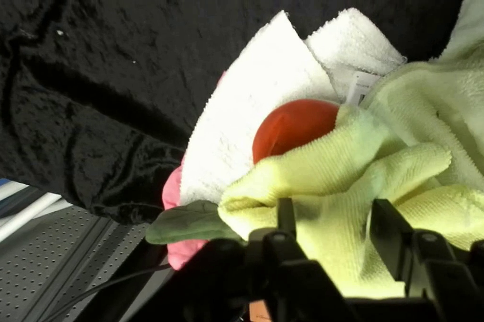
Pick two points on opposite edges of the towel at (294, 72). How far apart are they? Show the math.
Physical span ≈ 17.1 cm
Edge pixels: (187, 154), (366, 18)
Span in the image = √((366 − 187)² + (154 − 18)²) = 225 px
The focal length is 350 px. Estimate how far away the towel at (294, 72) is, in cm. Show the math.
Depth = focal length × physical span / span in the image = 350 × 17.1 / 225 = 26.6 cm
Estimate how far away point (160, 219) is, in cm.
26.7
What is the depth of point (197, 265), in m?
0.108
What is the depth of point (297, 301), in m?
0.087
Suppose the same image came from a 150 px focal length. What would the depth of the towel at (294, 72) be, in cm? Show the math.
Depth = focal length × physical span / span in the image = 150 × 17.1 / 225 = 11.4 cm
